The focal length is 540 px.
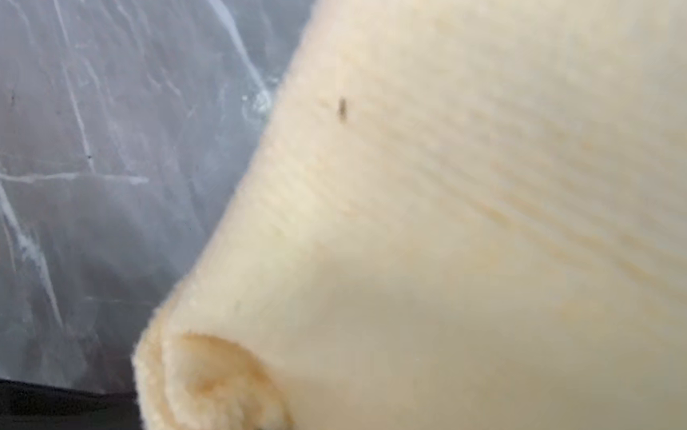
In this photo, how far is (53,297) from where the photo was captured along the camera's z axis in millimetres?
158

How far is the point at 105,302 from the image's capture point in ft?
0.48

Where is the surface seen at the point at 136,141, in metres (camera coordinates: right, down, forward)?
(-0.053, -0.017, 0.129)

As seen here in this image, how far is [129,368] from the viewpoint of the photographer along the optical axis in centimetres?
14.8

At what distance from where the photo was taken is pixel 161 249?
0.437 feet

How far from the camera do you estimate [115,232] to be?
0.14m

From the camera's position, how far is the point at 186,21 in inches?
4.55

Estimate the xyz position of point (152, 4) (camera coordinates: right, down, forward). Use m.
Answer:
(-0.045, -0.046, 0.119)

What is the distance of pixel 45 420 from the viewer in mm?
105

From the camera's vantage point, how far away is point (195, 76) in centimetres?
11.8

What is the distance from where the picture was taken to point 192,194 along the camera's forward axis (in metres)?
0.12
